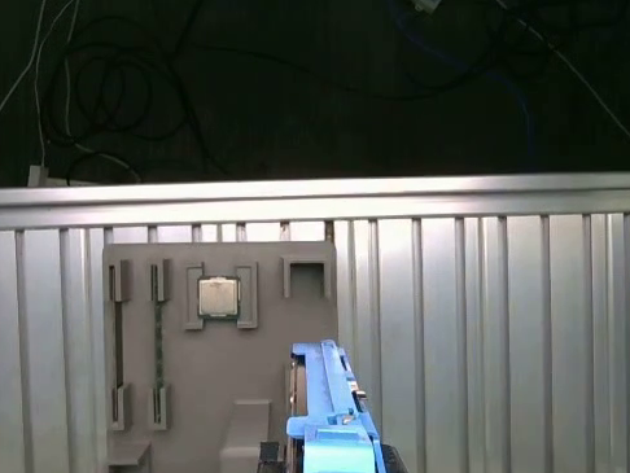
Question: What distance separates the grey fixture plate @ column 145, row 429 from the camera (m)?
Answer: 0.438 m, roughly.

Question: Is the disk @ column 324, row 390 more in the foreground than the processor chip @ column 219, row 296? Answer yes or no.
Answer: Yes

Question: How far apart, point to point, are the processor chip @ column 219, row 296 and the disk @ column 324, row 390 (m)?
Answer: Roughly 0.275 m in a straight line.

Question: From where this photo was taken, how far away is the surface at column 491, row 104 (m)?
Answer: About 1.339 m from the camera.

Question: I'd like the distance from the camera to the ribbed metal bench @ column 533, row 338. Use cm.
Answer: 47.1 cm from the camera.

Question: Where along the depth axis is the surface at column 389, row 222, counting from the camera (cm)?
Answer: It's about 46.7 cm away.

